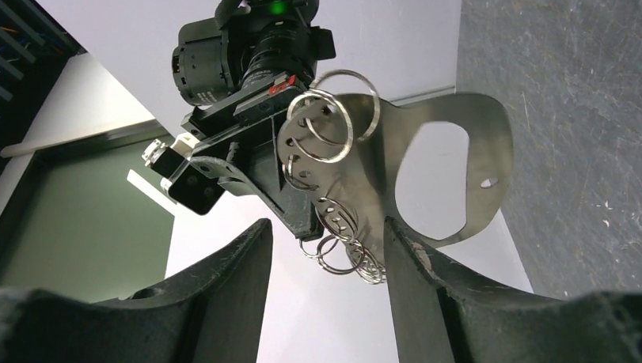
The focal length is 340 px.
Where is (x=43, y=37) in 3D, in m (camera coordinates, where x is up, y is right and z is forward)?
(1.005, -1.937, 2.439)

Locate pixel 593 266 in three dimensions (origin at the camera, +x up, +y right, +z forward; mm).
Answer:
(-116, 374, 451)

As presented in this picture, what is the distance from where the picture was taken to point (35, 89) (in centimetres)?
210.1

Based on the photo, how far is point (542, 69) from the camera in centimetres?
48.4

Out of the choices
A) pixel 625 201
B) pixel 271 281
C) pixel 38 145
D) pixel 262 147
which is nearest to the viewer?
pixel 262 147

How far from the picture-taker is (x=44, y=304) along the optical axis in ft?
0.123

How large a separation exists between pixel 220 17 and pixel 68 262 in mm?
1258

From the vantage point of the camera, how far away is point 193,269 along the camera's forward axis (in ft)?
0.314

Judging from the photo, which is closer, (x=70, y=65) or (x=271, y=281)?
(x=271, y=281)

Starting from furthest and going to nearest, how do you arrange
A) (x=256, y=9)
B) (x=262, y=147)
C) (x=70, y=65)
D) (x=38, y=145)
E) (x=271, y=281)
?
(x=70, y=65) > (x=38, y=145) > (x=271, y=281) > (x=256, y=9) > (x=262, y=147)

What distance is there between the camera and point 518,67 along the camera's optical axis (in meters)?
0.560

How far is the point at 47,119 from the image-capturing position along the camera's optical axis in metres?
1.798

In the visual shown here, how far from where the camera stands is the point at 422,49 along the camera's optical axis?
0.927 m

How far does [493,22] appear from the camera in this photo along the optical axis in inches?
24.55

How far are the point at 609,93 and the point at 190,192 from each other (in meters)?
0.436

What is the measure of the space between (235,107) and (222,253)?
14.5 centimetres

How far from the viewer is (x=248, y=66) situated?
273mm

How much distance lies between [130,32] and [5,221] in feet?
3.675

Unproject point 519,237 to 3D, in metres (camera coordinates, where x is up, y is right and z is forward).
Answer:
(-0.120, 0.424, 0.709)

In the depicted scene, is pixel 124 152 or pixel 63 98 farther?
pixel 63 98

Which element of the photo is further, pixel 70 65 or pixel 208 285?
pixel 70 65

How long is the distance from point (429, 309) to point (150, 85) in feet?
3.488
